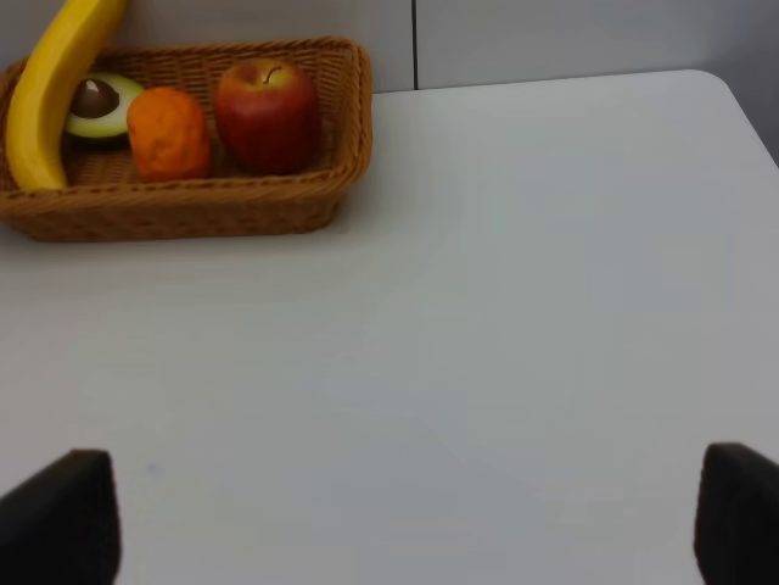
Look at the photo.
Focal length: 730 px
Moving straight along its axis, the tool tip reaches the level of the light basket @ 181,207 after 39.0cm.
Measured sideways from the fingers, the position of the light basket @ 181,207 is 14.4cm to the left.
